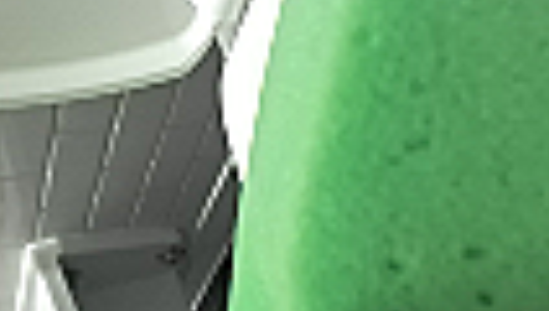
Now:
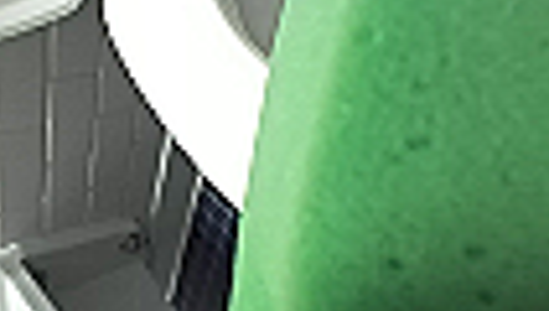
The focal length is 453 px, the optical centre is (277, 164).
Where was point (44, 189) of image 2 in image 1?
[95, 189]
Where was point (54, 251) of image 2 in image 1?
[91, 252]
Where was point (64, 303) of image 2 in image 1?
[87, 306]
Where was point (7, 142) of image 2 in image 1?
[70, 140]
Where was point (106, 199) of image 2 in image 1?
[154, 207]
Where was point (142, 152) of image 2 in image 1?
[201, 167]
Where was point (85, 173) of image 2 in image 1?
[140, 180]
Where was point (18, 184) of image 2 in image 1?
[71, 181]
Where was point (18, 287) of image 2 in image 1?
[48, 286]
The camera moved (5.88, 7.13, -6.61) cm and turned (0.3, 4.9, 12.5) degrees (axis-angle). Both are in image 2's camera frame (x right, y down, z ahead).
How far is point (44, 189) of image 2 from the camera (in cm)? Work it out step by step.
Match in image 1: (95, 189)
Lens distortion: small
Corrected for the turn = (95, 189) rotated by (-0.3, -4.9, -12.5) degrees = (59, 237)
Disparity in y = 237 - 189 = 48 px
Pixels from centre = 237 - 164 = 73 px
Depth = (focal length * move down - pixels from centre * move ahead) / disparity = (453 * 7.13 - 73 * (-6.61)) / 48 = (3229.89 - (-482.53)) / 48 = 3712.42 / 48 = 77.3 cm
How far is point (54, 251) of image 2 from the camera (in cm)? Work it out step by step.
Match in image 1: (91, 252)
Lens distortion: small
Corrected for the turn = (91, 252) rotated by (-0.3, -4.9, -12.5) degrees = (69, 302)
Disparity in y = 302 - 251 = 51 px
Pixels from centre = 302 - 164 = 138 px
Depth = (focal length * move down - pixels from centre * move ahead) / disparity = (453 * 7.13 - 138 * (-6.61)) / 51 = (3229.89 - (-912.18)) / 51 = 4142.07 / 51 = 81.2 cm
